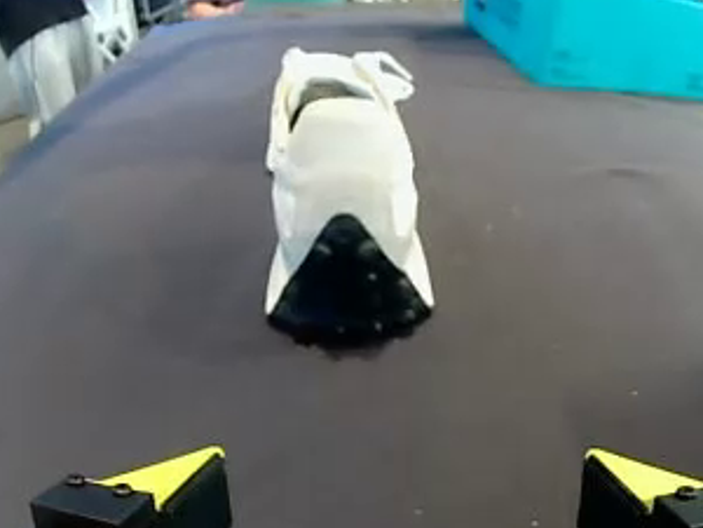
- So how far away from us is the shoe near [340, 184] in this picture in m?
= 0.207
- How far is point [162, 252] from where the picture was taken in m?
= 0.330
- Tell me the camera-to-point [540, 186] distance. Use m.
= 0.365
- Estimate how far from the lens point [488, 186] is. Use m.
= 0.367
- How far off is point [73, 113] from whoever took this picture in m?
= 0.582
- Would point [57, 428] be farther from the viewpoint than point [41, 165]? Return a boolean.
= false
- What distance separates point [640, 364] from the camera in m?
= 0.230
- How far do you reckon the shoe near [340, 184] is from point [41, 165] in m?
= 0.444
